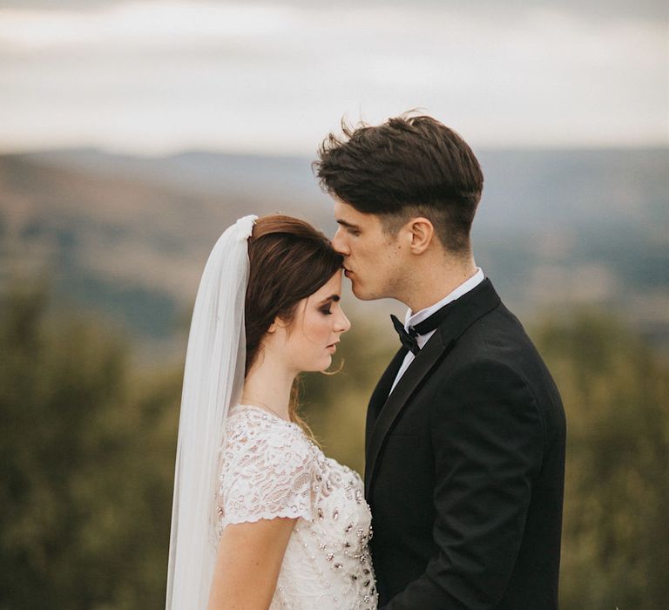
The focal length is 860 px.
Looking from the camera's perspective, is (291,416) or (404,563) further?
(291,416)

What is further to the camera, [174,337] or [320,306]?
[174,337]

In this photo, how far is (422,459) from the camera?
222 centimetres

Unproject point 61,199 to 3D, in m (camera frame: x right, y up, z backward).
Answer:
(-3.41, 1.31, -10.70)

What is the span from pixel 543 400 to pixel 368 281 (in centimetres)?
61

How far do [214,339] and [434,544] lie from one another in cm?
85

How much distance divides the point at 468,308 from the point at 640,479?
848cm

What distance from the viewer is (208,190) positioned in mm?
10750

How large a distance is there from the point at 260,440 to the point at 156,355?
8368 mm

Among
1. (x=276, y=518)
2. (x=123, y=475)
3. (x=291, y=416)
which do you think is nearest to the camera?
(x=276, y=518)

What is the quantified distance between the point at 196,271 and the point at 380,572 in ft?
28.2

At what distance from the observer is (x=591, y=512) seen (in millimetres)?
9984

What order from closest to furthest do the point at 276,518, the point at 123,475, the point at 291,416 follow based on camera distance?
1. the point at 276,518
2. the point at 291,416
3. the point at 123,475

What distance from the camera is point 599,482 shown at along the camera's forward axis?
9883mm

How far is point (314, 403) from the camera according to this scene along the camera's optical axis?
10594 millimetres

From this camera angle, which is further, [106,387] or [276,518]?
[106,387]

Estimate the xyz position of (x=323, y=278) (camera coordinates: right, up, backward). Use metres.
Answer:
(-0.03, 0.08, -2.49)

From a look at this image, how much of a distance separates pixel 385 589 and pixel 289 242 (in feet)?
3.34

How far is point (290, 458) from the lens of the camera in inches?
89.7

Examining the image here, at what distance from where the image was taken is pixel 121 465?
34.5 feet

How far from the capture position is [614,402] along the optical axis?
10.5m

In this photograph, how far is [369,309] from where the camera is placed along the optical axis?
964 centimetres

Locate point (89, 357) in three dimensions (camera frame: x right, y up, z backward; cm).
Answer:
(-312, -67, -1091)
